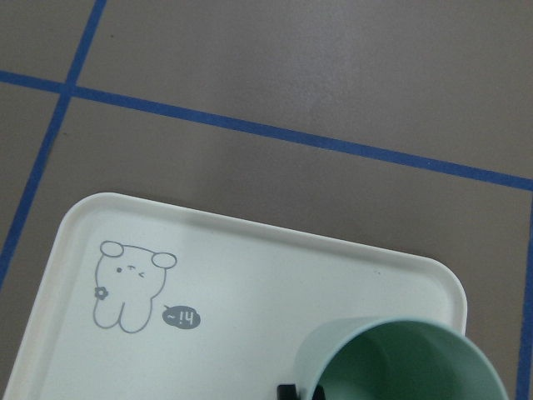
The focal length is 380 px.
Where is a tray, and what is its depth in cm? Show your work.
Location: (165, 302)
Endpoints: (37, 296), (465, 296)
Span in pixels = 465 - 37 = 428 px
Actual span ≈ 31.4 cm
Depth = focal length · actual span / span in pixels = 380 · 31.4 / 428 = 27.9 cm
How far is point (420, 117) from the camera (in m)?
0.317
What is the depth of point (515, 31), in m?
0.335
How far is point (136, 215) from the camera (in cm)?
29.2
